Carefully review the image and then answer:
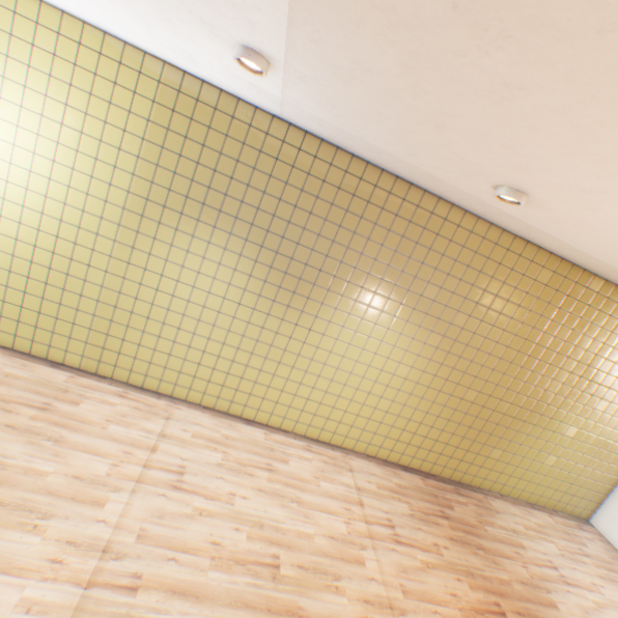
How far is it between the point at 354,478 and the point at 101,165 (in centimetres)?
577

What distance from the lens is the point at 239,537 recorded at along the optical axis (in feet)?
12.1

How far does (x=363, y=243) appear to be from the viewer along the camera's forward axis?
485 centimetres

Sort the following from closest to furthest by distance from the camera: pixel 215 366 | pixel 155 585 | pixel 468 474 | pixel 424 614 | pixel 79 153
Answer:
pixel 155 585, pixel 424 614, pixel 79 153, pixel 215 366, pixel 468 474

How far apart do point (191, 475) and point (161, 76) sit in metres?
4.90

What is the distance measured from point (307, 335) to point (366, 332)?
0.95 m

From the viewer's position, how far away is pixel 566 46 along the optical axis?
126cm

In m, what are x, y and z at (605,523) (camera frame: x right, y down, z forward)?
(6.04, 4.36, 6.97)

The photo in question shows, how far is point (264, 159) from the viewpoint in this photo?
4352mm

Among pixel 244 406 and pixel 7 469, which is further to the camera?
pixel 244 406

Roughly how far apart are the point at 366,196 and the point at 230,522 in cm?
442

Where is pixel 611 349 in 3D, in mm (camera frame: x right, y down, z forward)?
(5303, 712, 5920)

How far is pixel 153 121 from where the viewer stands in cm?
408

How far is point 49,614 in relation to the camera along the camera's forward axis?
253 cm

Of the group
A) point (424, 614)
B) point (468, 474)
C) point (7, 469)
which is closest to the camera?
point (7, 469)

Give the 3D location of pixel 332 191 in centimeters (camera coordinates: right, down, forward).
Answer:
(32, -164, 457)

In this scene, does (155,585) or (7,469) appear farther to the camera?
(7,469)

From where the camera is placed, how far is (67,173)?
4161 mm

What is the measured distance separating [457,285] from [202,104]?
14.5 ft

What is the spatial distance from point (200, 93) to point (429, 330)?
4.68 meters

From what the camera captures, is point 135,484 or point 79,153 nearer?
point 135,484

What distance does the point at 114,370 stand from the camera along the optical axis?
5.07 metres

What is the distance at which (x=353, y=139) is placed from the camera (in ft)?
12.3
